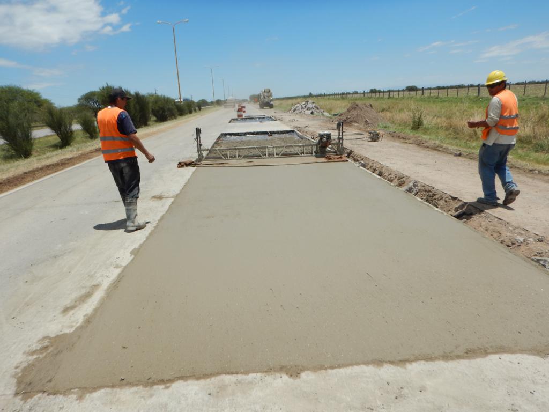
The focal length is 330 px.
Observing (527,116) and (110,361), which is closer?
(110,361)

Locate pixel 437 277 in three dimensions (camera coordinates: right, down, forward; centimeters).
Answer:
(158, 69, 318)

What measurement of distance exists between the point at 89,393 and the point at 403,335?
2.16 m

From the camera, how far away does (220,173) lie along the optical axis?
26.7 ft

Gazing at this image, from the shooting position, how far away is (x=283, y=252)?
3783 mm

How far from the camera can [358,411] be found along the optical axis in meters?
1.85

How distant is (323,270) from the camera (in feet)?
11.0

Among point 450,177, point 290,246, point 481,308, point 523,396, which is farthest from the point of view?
point 450,177

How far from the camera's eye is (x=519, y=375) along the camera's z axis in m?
2.07

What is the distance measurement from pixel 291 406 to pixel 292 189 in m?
4.76

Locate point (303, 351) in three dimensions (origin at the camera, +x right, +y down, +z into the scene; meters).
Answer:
(0.20, 1.03, 2.31)

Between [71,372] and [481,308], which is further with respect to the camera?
[481,308]

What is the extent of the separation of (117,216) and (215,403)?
13.9 ft

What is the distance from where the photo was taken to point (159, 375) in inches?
84.4

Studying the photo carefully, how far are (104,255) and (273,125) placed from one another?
18342 mm

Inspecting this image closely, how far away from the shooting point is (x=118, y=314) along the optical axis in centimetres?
279

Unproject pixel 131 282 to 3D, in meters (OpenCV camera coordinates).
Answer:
(-1.43, 0.77, 3.27)

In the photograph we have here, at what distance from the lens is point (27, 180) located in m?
8.89

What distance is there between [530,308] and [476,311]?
18.4 inches

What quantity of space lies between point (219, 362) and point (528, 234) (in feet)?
12.7

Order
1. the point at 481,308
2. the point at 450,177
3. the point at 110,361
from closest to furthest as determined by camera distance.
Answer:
the point at 110,361
the point at 481,308
the point at 450,177

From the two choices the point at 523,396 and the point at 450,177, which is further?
the point at 450,177

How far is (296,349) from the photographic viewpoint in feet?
7.64
